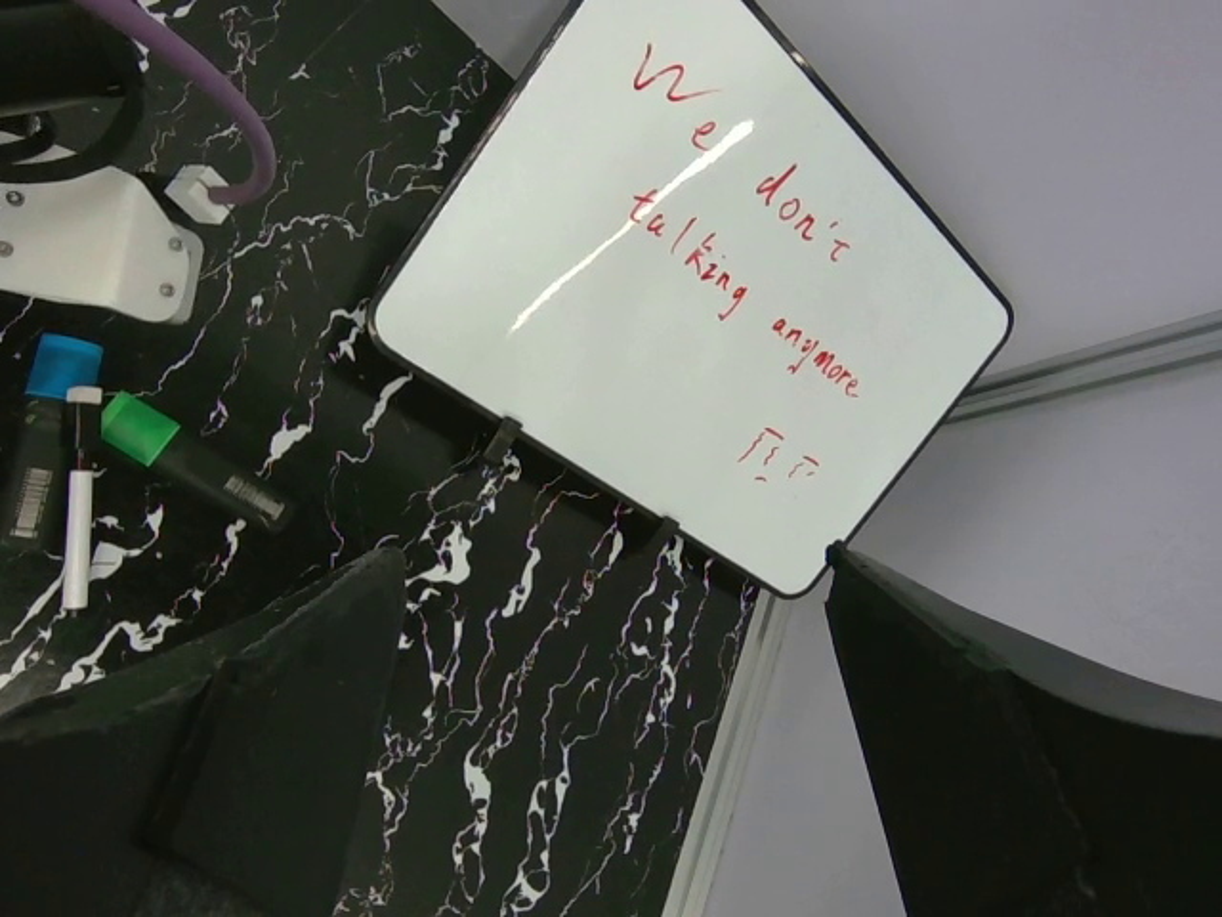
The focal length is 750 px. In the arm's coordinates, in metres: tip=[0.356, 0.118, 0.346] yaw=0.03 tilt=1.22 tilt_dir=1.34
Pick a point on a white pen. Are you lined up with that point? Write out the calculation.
White pen: pixel (83, 400)
Going straight down, the gripper lands at: (265, 634)
Offset right in the image ≈ -0.101 m
Offset up in the image ≈ 0.107 m
Image right, in the arm's axes = (cos(yaw), sin(yaw)) = (cos(0.03), sin(0.03)) = (1.000, 0.030)
Image up, in the arm's axes = (-sin(yaw), cos(yaw)) = (-0.030, 1.000)
Move = offset right * image right + offset up * image up = -0.101 * (1.000, 0.030) + 0.107 * (-0.030, 1.000) = (-0.104, 0.104) m
Goal = tip + move = (0.356, 0.118) + (-0.104, 0.104) = (0.252, 0.222) m
Distance to move = sqrt((-0.104)^2 + 0.104^2) = 0.147 m
Lined up (within 0.02 m)? 0.147 >= 0.02, so no
